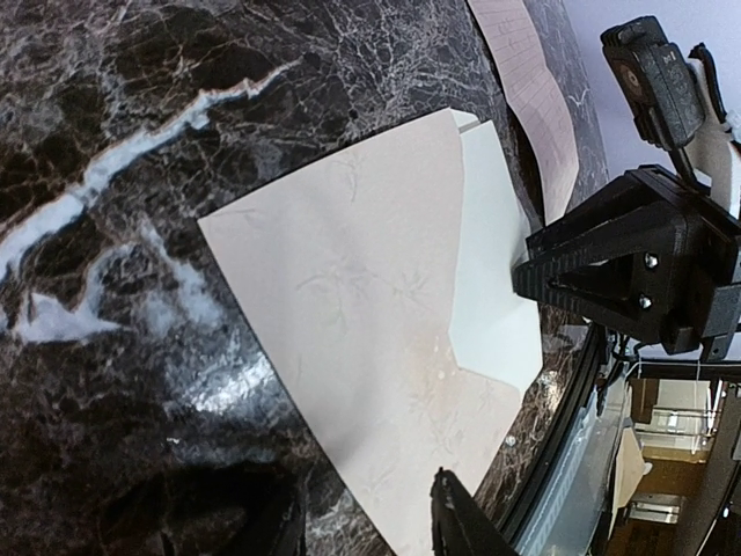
Q: How big is the sideways gap from the hand to the sheet at (536,101), and which way? Roughly is fine.
A: 5 in to the right or so.
Q: Break down the path from the hand to the cream envelope at (338,255) into its three gripper-frame parts. Roughly is fine.
A: 0 in to the left, 2 in up and 1 in forward.
Q: Determine the vertical component, in the gripper camera image, of the sheet at (536,101)'s offset from the gripper's pointing line. Roughly is fine.
A: Around 4 in up, I think.
